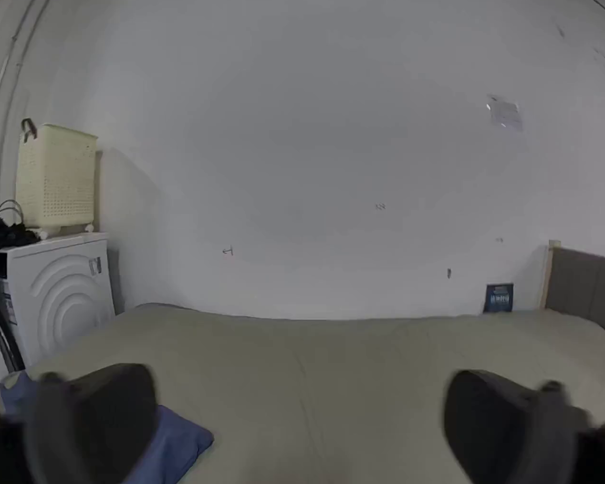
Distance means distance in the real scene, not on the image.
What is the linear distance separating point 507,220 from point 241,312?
4.340 ft

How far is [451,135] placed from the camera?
3.362ft

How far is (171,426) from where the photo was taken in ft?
1.31

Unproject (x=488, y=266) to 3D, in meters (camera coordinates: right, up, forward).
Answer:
(0.874, -0.114, 1.073)

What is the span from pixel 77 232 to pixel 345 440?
1.38 m

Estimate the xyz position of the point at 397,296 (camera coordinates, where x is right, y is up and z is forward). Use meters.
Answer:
(0.412, -0.235, 1.110)

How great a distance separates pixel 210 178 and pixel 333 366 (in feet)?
2.94

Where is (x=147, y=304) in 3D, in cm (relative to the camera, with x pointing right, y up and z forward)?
(-73.1, -29.5, 112.1)

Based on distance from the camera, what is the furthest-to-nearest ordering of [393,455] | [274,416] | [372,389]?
[372,389]
[274,416]
[393,455]

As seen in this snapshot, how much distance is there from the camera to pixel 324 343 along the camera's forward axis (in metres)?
0.86

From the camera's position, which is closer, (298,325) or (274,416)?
(274,416)

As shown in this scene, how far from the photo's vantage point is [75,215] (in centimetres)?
97.8

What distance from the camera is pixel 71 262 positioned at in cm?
82.1

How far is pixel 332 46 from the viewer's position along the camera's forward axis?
3.315 ft

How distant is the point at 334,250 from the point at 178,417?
83.5cm

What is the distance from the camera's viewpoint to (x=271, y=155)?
1084 millimetres

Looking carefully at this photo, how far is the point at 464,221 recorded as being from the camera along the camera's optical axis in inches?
41.79

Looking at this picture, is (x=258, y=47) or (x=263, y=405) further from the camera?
(x=258, y=47)

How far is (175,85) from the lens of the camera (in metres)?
1.07

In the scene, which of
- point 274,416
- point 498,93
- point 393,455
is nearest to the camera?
point 393,455

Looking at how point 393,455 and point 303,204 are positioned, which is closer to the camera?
point 393,455

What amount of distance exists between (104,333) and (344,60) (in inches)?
57.85

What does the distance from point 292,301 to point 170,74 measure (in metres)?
1.25
